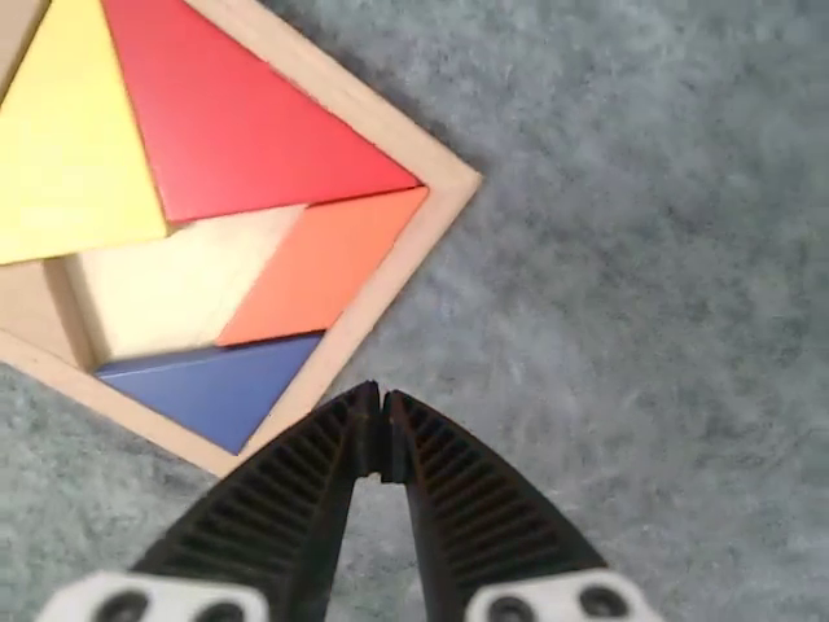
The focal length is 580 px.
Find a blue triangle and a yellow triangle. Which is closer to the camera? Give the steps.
Blue triangle: at (216, 391), depth ~ 17.4 cm
Yellow triangle: at (75, 180), depth ~ 15.3 cm
Comparison: 15.3 < 17.4
Closer: yellow triangle
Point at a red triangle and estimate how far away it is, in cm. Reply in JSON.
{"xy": [237, 141], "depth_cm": 15.1}
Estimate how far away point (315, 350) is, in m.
0.172
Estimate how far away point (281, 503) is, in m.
0.092
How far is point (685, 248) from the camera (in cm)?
17.5
